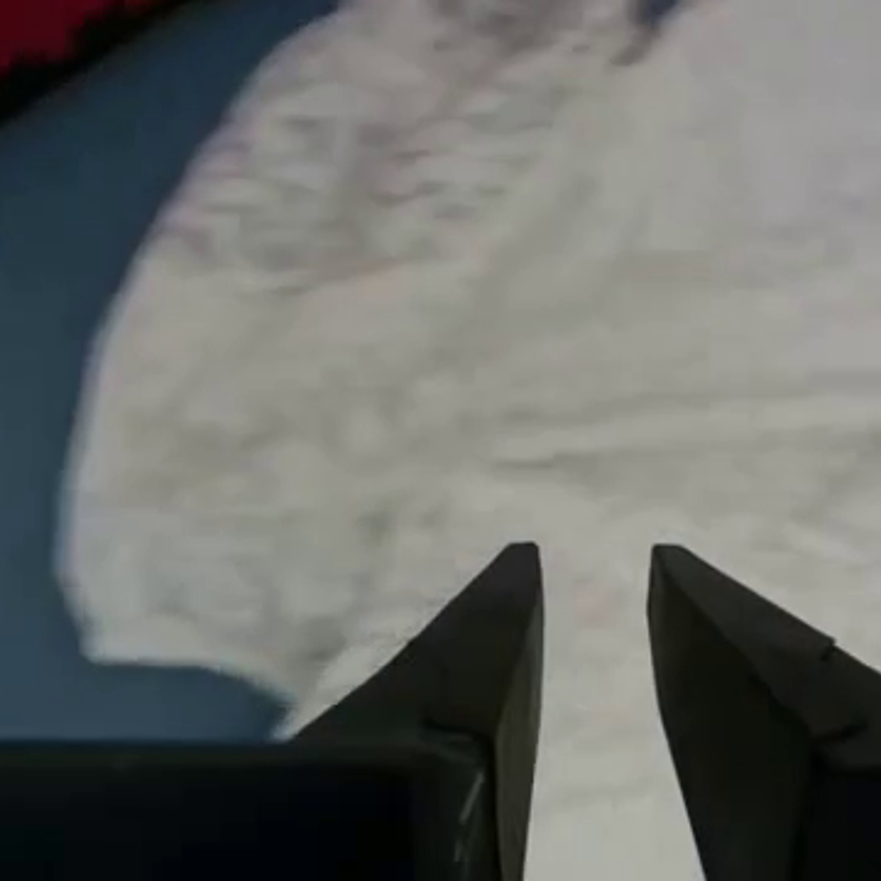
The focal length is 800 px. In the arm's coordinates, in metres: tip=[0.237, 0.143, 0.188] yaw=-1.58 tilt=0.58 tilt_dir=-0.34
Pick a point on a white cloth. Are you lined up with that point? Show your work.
White cloth: pixel (845, 321)
Spot straight below the gripper: (461, 599)
Gap right in the image ≈ 0.166 m
Gap up in the image ≈ 0.120 m
Image right, in the arm's axes = (cos(yaw), sin(yaw)) = (cos(-1.58), sin(-1.58)) = (-0.009, -1.000)
Image up, in the arm's axes = (-sin(yaw), cos(yaw)) = (1.000, -0.009)
Move = gap right × image right + gap up × image up = 0.166 × (-0.009, -1.000) + 0.120 × (1.000, -0.009) = (0.119, -0.167) m
Target = tip + move = (0.237, 0.143) + (0.119, -0.167) = (0.356, -0.024) m
Distance to move = √(0.119² + (-0.167)²) = 0.205 m
Lined up (within 0.02 m)? 0.205 ≥ 0.02, so no
